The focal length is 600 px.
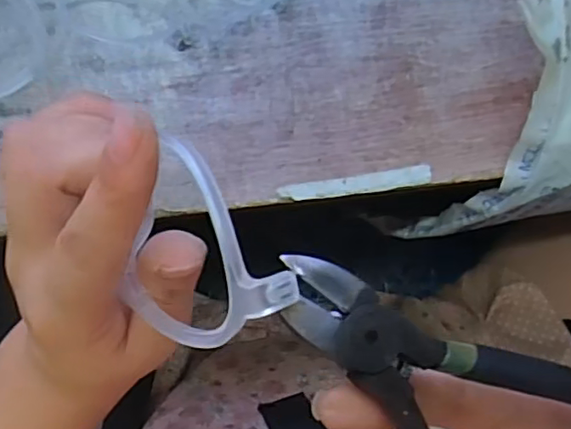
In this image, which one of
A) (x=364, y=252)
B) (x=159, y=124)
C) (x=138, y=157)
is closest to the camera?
(x=138, y=157)

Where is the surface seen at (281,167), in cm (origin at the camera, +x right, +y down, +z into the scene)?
(-0.2, -2.4, 31.0)

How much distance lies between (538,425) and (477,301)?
36.4cm

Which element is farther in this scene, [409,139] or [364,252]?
[364,252]

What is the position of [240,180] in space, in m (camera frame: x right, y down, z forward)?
(-0.023, -0.018, 0.307)

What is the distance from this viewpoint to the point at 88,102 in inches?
7.59

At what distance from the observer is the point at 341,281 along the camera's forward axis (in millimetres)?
132

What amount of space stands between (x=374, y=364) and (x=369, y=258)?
0.812 metres

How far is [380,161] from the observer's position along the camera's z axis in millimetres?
310

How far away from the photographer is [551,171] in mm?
302

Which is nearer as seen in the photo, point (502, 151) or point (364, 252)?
point (502, 151)

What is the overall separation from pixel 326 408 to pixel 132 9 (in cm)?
25.4

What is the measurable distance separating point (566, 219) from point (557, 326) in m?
0.096

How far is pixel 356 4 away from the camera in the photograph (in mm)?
320

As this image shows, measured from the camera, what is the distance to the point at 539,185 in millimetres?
308

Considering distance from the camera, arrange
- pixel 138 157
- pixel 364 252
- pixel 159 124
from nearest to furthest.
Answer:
1. pixel 138 157
2. pixel 159 124
3. pixel 364 252

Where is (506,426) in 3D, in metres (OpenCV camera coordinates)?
(0.061, 0.059, 0.166)

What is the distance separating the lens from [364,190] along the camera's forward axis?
309 millimetres

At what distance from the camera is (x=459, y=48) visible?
32.0 cm

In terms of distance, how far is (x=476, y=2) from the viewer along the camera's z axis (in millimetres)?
322

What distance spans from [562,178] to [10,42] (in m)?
0.297

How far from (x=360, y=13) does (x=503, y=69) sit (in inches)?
3.14
